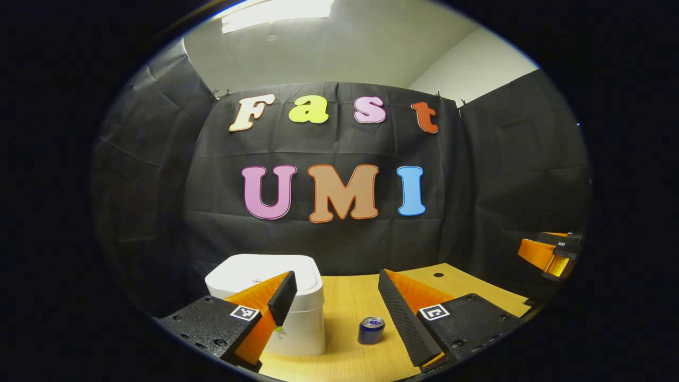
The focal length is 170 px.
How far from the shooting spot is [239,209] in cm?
74.2

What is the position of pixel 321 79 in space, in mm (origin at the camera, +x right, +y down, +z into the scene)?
(-231, -1672, 1715)

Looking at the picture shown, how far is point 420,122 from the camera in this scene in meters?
0.82

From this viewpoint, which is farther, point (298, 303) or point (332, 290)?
point (332, 290)

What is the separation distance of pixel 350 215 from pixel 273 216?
367mm

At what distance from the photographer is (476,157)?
0.68 meters

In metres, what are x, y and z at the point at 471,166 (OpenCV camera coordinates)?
(0.754, -0.167, 0.727)

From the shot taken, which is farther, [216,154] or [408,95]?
[408,95]

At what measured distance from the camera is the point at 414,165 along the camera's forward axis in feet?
2.64

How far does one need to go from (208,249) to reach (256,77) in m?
2.18

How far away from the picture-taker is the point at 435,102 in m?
0.84

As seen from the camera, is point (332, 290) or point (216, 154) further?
point (216, 154)

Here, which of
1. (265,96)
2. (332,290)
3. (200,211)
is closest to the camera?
(332,290)

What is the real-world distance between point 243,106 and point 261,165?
52.9 centimetres

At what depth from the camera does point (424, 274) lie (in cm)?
68.9

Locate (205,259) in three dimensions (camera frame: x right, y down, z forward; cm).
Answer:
(-78.8, 44.4, 67.6)

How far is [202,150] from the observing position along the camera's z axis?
0.74 metres

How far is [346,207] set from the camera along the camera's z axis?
78.0 cm

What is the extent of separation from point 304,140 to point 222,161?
485mm

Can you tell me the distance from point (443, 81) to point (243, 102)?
1.78m

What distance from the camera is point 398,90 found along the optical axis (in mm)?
874

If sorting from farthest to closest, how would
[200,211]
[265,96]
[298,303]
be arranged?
1. [265,96]
2. [200,211]
3. [298,303]

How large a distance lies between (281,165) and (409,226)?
28.47 inches
